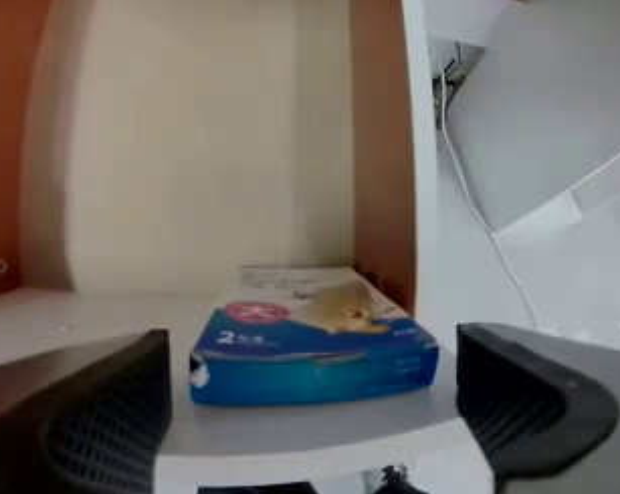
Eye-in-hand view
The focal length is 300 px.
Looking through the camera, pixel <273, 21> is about 19.6 centimetres away.
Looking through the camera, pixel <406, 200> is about 14.8 centimetres away.
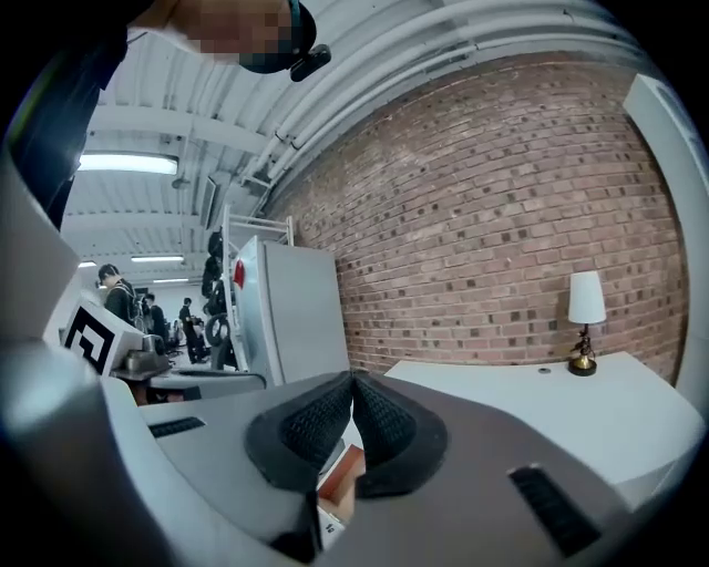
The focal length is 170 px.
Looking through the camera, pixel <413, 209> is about 84.4 centimetres away.
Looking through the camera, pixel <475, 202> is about 64.5 centimetres away.
